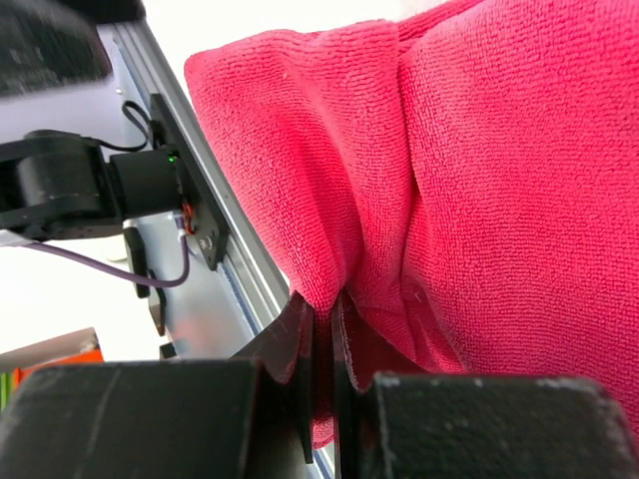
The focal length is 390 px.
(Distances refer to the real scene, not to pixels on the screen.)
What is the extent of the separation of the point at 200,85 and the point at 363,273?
0.08 meters

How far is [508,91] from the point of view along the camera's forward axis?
9.3cm

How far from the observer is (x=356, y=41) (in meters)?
0.10

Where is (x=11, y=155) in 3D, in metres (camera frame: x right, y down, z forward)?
(-0.244, -0.070, 0.300)

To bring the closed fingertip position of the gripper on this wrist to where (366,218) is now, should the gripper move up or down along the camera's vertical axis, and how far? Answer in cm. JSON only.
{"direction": "up", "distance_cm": 2.7}

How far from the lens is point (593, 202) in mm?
91

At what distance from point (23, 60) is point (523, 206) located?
127 millimetres

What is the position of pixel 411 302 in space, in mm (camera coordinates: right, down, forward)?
(31, 21, 144)

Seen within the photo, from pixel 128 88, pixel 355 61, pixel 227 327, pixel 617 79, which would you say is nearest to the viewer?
pixel 617 79

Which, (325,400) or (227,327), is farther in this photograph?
(227,327)

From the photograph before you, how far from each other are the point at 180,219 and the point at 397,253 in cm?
36.5

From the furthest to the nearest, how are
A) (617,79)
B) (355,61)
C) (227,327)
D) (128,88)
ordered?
(128,88), (227,327), (355,61), (617,79)

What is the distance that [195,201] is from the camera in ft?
1.23

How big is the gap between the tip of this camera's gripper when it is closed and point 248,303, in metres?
0.21

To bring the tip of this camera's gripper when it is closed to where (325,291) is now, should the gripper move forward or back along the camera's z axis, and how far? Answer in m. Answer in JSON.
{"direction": "back", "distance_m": 0.029}

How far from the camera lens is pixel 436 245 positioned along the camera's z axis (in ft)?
0.40

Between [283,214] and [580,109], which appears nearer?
[580,109]

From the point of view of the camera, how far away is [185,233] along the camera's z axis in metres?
0.45

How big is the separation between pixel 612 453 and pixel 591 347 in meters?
0.09

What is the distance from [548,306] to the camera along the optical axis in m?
0.11

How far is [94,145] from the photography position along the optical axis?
0.33 meters

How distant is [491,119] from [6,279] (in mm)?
1367

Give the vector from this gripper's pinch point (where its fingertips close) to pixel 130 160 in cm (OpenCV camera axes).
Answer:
(-18.0, -9.7, 21.0)

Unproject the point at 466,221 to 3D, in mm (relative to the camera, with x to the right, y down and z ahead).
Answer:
(40, -7, 112)

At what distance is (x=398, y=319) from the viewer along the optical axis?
0.15m

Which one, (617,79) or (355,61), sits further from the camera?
(355,61)

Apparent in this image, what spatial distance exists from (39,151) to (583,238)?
36.6cm
